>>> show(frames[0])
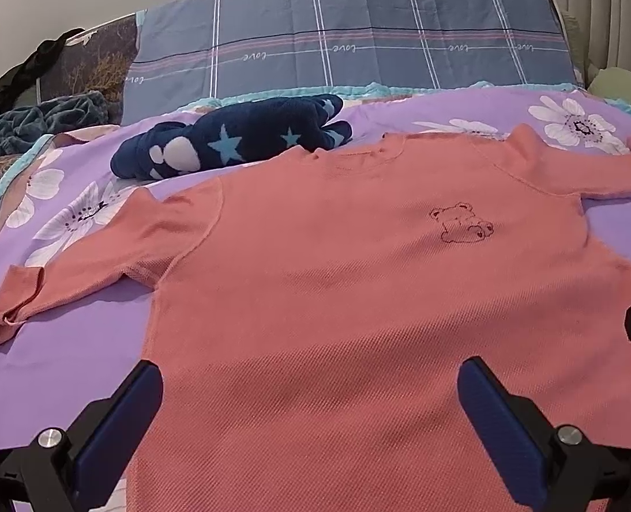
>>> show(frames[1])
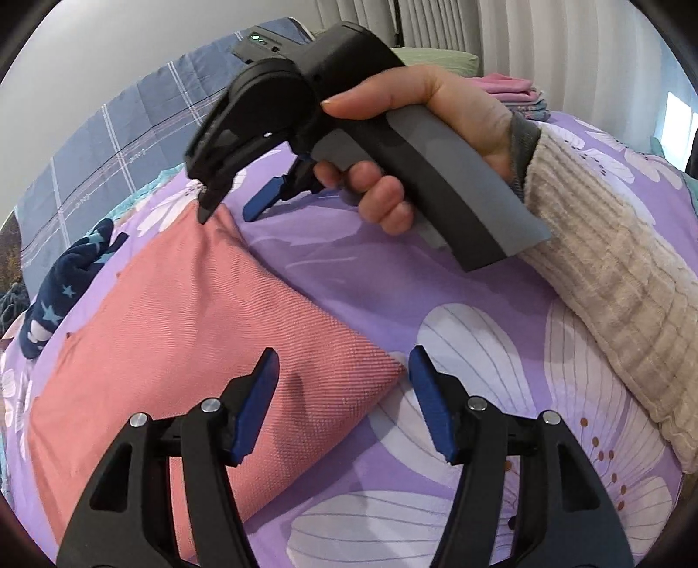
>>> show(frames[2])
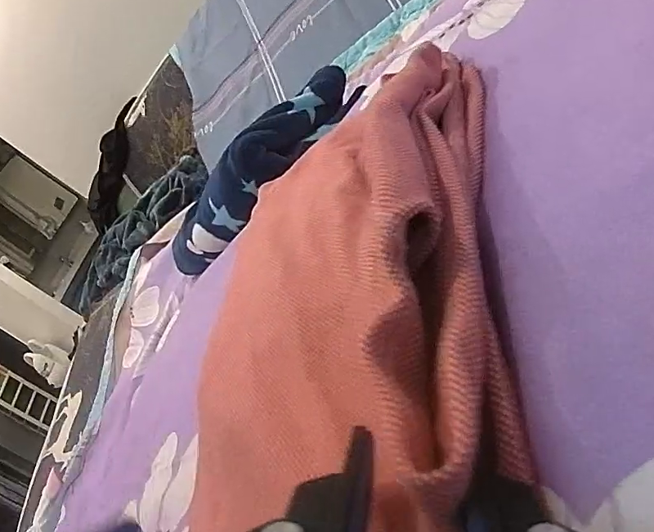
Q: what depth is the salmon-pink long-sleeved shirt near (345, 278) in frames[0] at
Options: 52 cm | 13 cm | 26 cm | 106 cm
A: 26 cm
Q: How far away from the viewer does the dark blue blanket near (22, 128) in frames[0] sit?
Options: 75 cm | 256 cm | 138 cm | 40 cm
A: 75 cm
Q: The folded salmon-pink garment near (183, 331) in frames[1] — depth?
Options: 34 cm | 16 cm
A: 16 cm
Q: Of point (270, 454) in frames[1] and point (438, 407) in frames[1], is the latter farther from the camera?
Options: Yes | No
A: No
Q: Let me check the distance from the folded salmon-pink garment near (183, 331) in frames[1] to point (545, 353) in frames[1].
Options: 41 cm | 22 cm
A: 22 cm
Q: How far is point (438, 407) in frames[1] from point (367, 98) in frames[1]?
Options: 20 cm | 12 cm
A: 12 cm
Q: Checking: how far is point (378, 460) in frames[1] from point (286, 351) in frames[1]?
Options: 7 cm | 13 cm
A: 7 cm
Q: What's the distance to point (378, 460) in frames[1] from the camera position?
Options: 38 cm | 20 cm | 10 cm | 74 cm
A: 10 cm
